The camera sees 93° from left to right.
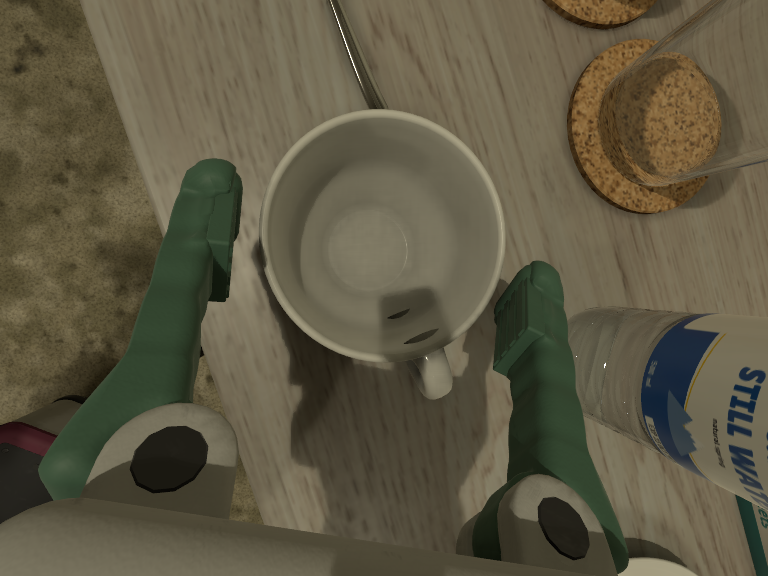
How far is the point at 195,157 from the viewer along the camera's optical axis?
0.566 feet

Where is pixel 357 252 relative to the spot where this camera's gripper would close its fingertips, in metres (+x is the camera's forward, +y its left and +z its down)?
(0.044, 0.013, -0.002)

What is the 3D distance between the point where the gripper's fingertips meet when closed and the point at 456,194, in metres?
0.042

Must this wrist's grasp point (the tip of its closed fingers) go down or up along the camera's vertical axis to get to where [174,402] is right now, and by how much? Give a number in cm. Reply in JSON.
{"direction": "down", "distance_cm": 3.5}

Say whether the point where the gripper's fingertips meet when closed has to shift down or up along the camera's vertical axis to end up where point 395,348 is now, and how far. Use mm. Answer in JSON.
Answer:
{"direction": "down", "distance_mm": 38}

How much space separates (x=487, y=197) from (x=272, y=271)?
82 millimetres

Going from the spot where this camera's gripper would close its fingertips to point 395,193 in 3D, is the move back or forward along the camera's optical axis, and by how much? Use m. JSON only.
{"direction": "forward", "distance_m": 0.037}

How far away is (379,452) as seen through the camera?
7.47 inches

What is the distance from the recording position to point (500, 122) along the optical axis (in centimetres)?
19.9

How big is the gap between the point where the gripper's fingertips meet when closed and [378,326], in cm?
4.2

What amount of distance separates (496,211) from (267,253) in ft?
0.270

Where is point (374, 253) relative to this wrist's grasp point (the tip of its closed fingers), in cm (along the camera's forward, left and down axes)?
(4.6, 0.4, -0.2)

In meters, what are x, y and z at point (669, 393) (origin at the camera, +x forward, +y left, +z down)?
(0.132, -0.104, 0.038)

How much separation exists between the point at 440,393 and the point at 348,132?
0.103 metres

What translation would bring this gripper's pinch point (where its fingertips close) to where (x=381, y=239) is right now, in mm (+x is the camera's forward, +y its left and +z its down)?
(46, 1, -9)

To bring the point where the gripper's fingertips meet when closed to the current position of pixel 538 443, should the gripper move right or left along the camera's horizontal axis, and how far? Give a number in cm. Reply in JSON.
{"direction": "right", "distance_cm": 3.5}

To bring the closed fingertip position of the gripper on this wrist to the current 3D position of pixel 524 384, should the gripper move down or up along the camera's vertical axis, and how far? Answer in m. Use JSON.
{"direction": "down", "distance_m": 0.043}

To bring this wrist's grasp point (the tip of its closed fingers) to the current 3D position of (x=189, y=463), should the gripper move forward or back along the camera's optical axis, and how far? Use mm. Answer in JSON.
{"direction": "back", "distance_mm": 84}

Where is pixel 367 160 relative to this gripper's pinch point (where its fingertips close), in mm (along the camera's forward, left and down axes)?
(21, 7, -39)

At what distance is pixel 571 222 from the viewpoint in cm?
20.7
